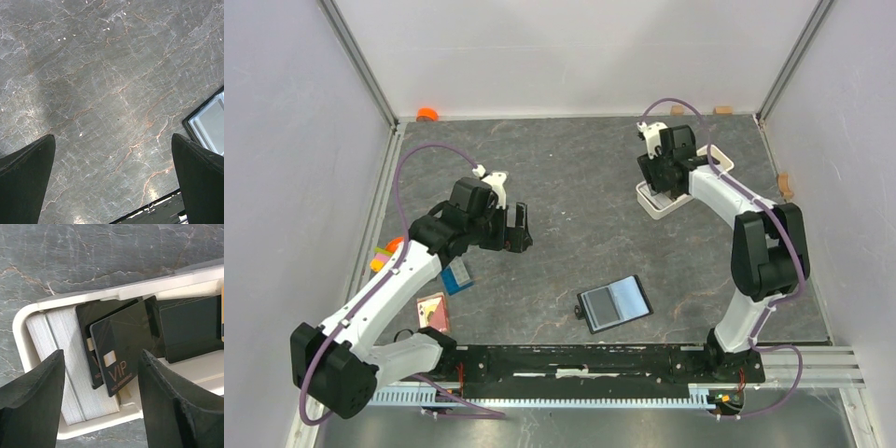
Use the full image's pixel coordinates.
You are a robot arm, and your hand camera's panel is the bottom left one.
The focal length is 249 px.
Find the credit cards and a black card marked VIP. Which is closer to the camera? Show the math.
Credit cards: at (188, 325), depth ≈ 22.9 cm
Black card marked VIP: at (122, 348), depth ≈ 18.3 cm
Compare the depths: 18.3 < 22.9
Closer to the camera: black card marked VIP
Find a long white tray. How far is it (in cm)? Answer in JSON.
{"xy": [32, 309], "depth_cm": 15.5}
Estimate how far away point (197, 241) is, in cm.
22.6
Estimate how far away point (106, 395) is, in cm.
18.0
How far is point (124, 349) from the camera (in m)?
0.185
